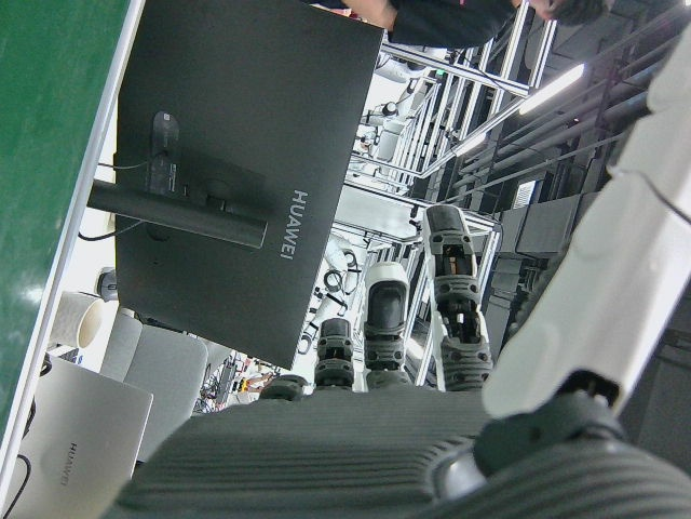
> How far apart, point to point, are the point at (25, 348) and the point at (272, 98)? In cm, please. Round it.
Close to 45 cm.
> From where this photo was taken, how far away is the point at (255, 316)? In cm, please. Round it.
Its depth is about 78 cm.
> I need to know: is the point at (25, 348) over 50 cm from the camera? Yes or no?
no
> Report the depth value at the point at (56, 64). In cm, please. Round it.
Estimated at 21 cm.
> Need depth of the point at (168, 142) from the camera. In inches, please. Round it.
It's about 27 in away.
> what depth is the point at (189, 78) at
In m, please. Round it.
I'd estimate 0.63 m.
